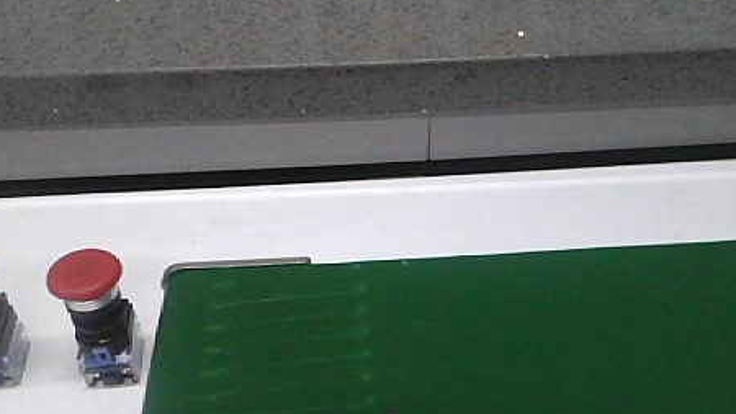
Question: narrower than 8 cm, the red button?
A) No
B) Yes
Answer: B) Yes

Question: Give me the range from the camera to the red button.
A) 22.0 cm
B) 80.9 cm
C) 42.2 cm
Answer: C) 42.2 cm

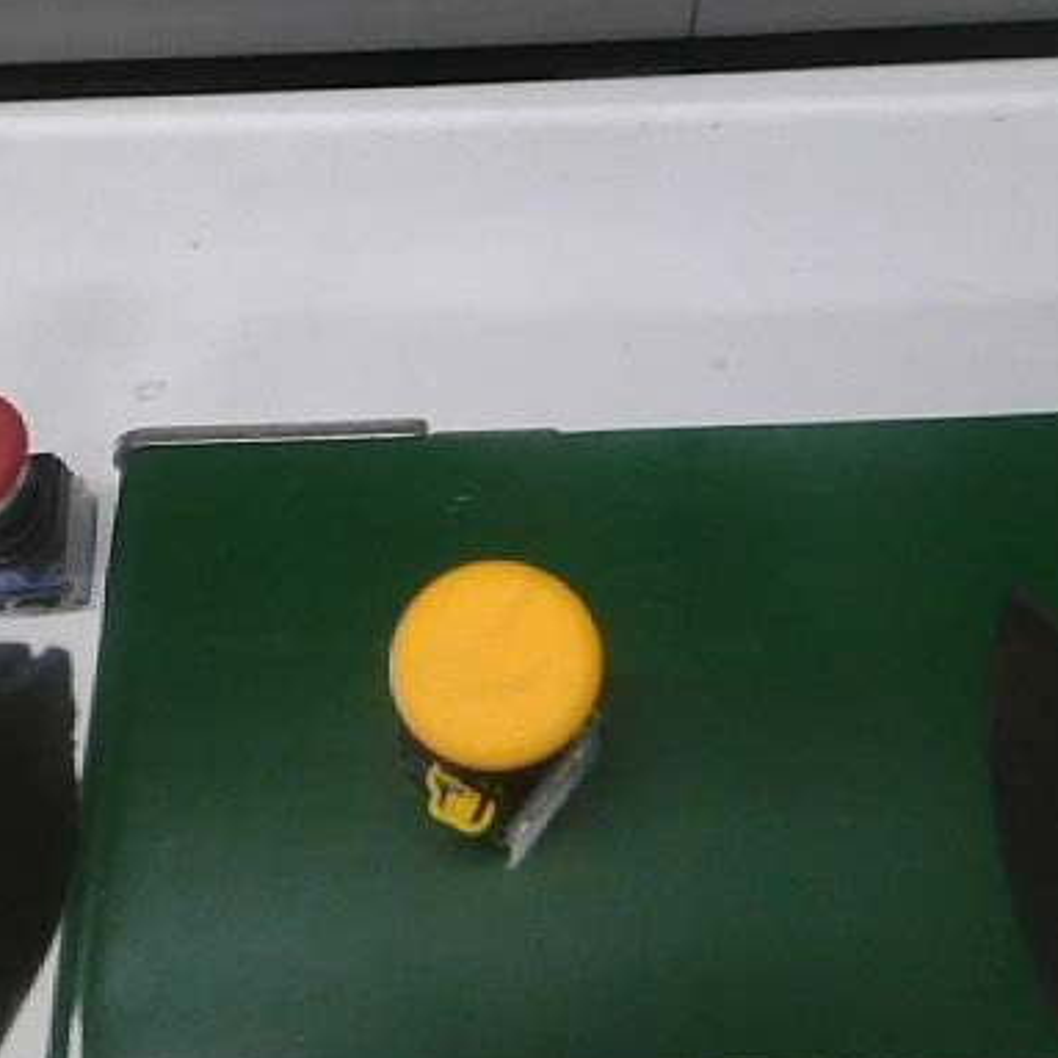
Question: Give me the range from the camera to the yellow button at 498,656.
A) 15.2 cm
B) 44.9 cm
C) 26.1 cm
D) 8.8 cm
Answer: C) 26.1 cm

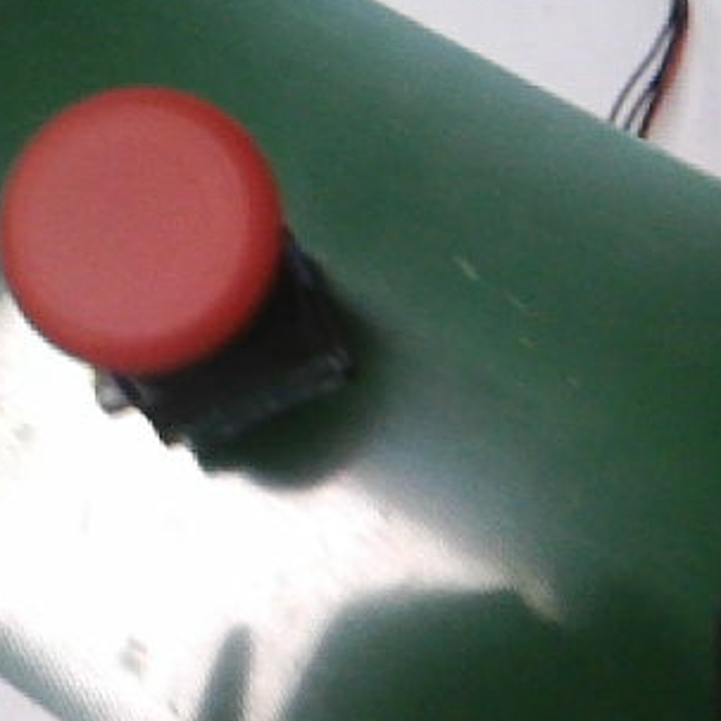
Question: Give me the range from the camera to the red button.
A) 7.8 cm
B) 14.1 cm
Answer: B) 14.1 cm

